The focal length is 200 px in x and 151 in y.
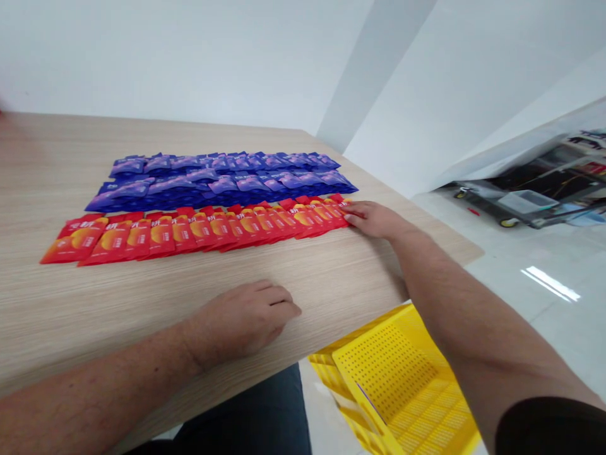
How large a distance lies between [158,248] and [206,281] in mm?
106

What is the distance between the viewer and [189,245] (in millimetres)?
305

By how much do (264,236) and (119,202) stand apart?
28.5 centimetres

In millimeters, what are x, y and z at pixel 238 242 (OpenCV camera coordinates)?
(-115, 36, 338)

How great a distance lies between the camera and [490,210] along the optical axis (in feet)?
7.545

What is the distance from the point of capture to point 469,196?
8.064 ft

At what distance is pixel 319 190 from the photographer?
51.7 centimetres

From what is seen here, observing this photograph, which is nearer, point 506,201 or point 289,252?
point 289,252

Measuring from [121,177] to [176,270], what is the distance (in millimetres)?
343

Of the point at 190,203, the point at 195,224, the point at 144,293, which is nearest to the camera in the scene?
the point at 144,293

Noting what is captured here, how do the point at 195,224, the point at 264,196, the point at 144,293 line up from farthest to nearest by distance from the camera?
the point at 264,196 > the point at 195,224 > the point at 144,293

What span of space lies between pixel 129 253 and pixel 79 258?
6.8 centimetres

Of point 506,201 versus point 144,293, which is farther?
point 506,201

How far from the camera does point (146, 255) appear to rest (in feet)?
0.895

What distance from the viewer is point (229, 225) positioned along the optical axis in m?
0.359

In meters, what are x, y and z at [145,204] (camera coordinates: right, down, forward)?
(-0.310, -0.062, 0.341)

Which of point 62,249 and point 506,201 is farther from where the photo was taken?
point 506,201

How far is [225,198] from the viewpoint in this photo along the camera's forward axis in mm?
395

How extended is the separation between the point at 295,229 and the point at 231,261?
149 millimetres

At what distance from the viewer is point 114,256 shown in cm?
25.6

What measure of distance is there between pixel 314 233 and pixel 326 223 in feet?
0.141

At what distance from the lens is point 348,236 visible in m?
0.451

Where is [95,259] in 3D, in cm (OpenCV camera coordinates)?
(-31.0, 6.3, 24.6)
